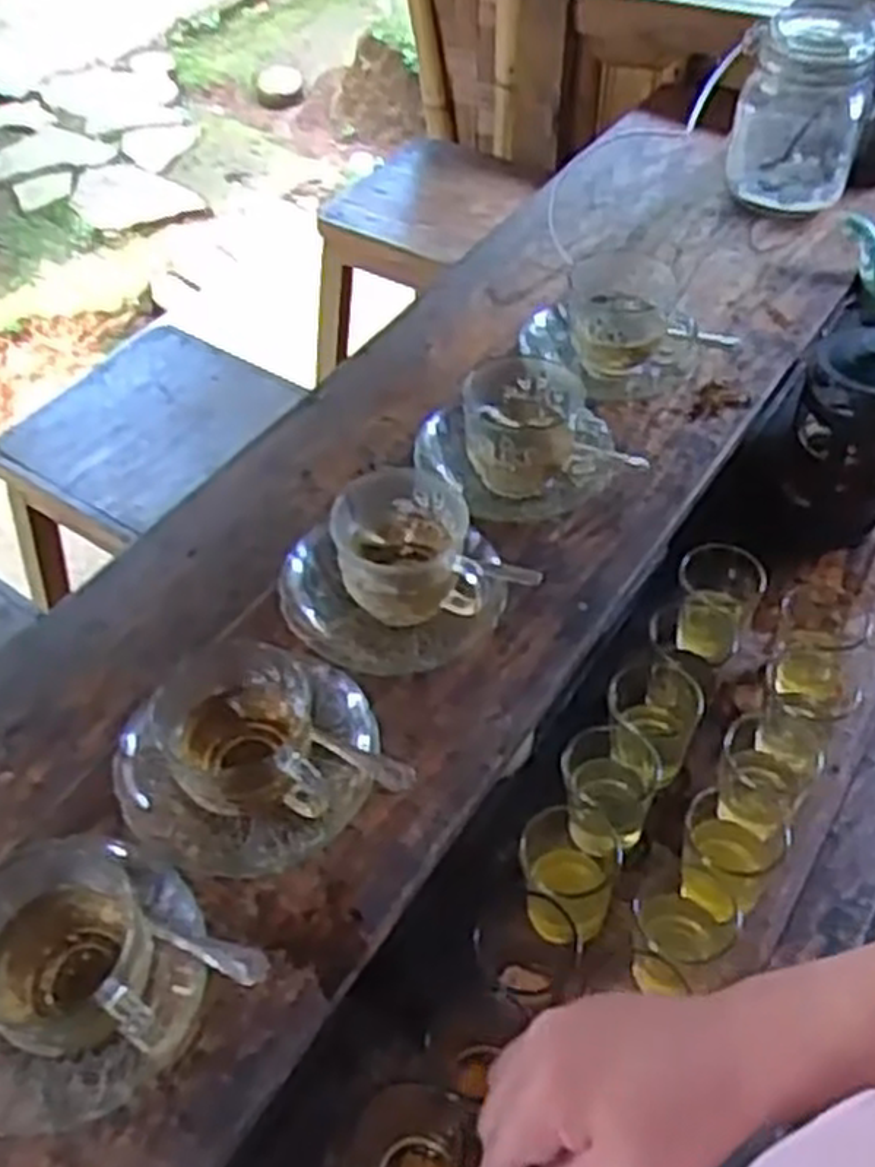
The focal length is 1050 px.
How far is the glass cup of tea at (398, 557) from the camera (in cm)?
66.2
